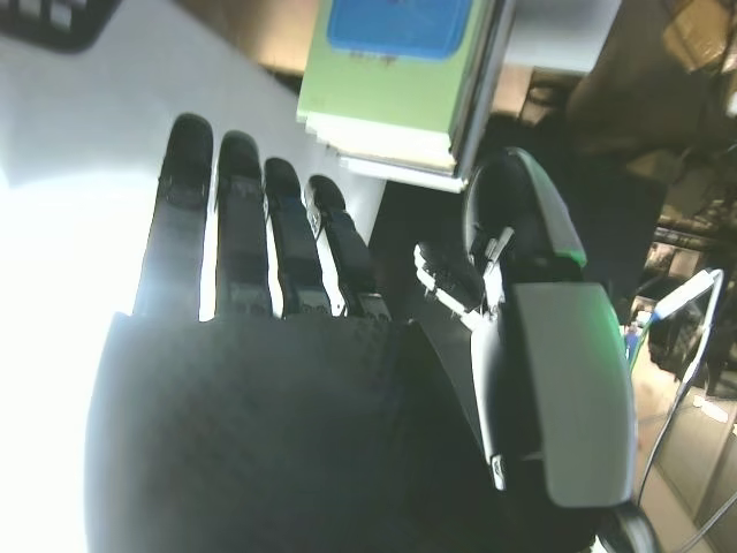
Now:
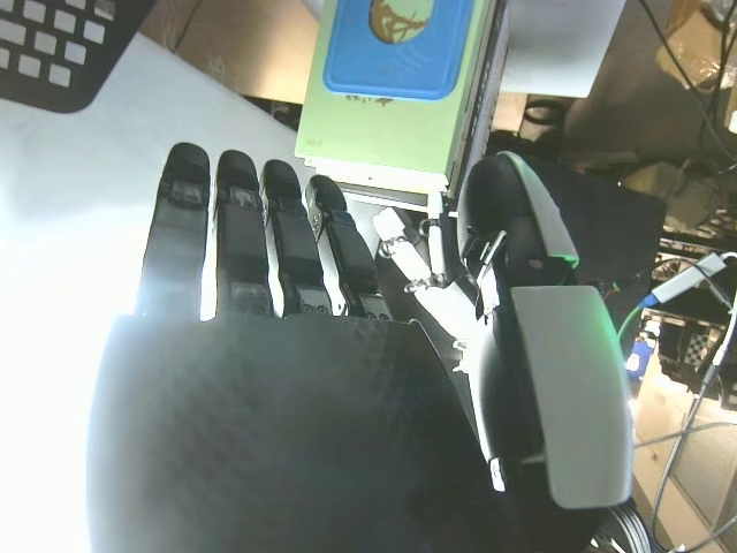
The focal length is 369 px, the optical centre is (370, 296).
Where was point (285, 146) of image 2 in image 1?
[286, 114]
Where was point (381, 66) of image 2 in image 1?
[386, 24]
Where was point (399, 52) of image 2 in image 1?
[403, 10]
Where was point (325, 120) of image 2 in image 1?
[328, 77]
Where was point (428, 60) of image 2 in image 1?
[434, 19]
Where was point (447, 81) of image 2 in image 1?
[452, 40]
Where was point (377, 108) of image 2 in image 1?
[380, 67]
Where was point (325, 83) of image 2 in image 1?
[328, 39]
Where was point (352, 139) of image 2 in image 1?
[355, 98]
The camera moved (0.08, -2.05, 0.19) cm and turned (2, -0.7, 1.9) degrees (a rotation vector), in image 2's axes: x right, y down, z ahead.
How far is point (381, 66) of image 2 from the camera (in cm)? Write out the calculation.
Same point in image 1: (386, 24)
Lens distortion: too large to triangulate
Depth by eye ~ 26.6 cm
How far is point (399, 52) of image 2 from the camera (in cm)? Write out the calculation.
Same point in image 1: (403, 10)
Lens distortion: too large to triangulate
Depth by eye ~ 26.2 cm
